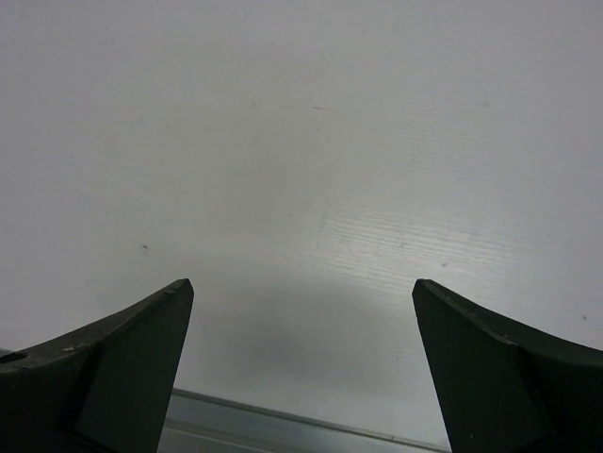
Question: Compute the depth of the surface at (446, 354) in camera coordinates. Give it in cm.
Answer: ~11.4 centimetres

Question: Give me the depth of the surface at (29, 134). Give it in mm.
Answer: ~368 millimetres

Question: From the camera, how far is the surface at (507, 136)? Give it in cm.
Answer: ~32.5 centimetres

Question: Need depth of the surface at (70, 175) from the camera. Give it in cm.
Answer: ~35.8 centimetres

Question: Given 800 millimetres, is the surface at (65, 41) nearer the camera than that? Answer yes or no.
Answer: Yes

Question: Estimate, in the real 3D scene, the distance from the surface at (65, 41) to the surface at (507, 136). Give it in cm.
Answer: ~44.5 centimetres

